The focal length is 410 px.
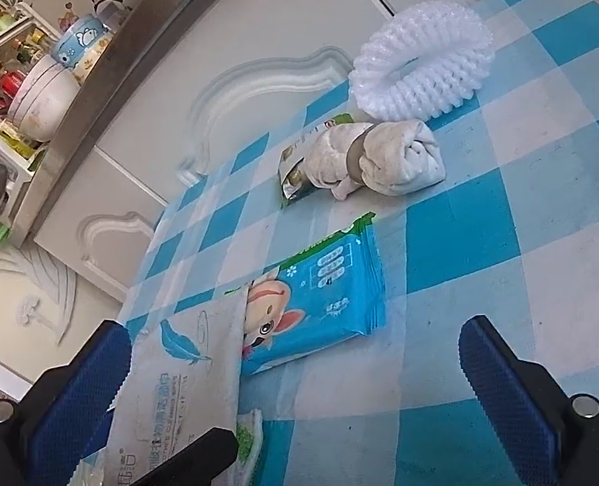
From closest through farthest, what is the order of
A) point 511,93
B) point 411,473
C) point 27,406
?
point 27,406
point 411,473
point 511,93

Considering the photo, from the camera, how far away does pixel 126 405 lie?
0.224 meters

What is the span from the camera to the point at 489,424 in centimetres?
12.2

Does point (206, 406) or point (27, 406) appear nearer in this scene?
point (27, 406)

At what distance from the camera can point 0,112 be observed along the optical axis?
0.610 meters

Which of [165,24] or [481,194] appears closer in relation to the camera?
[481,194]

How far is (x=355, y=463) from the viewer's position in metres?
0.149

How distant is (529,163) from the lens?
17.2 centimetres

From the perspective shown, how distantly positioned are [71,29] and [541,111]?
28.77 inches

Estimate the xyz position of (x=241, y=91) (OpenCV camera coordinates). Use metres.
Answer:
(-0.065, -0.166, 0.425)

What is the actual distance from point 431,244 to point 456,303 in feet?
0.125

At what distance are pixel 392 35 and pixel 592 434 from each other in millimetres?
222

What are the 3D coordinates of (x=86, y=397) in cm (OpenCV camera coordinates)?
(-5.0, 3.8, 8.2)

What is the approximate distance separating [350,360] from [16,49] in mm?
944

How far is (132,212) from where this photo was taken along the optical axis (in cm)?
62.1

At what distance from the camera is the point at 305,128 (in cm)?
38.6

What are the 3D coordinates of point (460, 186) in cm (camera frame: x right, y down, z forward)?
(8.4, -2.8, 19.8)

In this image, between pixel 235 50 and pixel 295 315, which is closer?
pixel 295 315

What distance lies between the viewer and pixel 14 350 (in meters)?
0.723

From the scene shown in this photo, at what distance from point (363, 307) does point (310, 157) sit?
0.114 meters

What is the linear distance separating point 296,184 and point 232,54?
0.192 meters

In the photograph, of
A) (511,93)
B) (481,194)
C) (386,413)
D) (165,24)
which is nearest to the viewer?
(386,413)

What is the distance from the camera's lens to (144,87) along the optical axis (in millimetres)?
435
